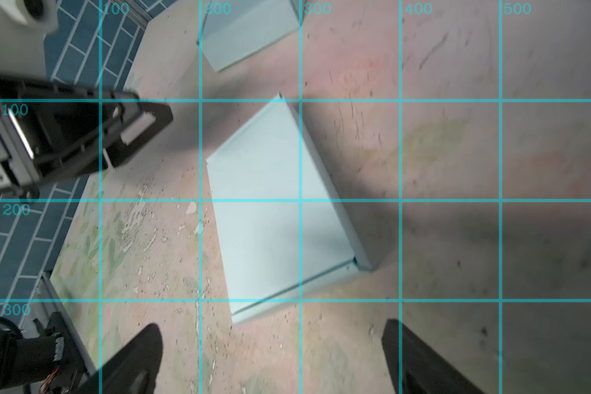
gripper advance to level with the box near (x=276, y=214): 3.5 inches
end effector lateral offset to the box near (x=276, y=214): 0.3 inches right
